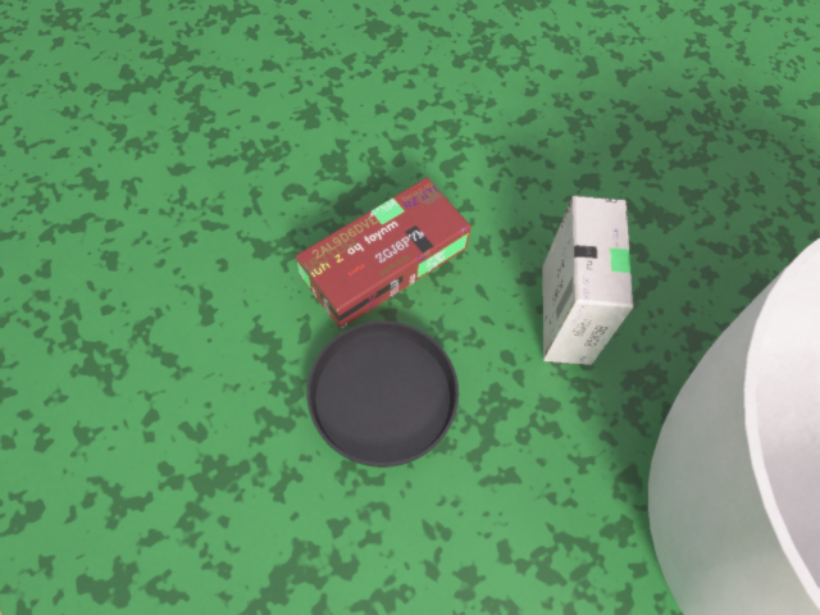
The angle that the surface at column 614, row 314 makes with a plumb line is 0°.
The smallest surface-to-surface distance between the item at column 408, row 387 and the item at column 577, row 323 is 34 mm.
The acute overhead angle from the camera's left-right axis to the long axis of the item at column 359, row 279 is 37°.
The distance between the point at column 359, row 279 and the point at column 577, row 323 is 78 mm.
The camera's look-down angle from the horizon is 65°.
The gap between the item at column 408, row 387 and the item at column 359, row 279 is 4 mm.
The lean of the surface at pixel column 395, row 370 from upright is 90°.
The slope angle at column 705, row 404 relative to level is 89°.
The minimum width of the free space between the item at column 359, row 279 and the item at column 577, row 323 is 31 mm.
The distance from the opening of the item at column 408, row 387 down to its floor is 7 mm.
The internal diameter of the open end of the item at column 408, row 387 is 51 mm.
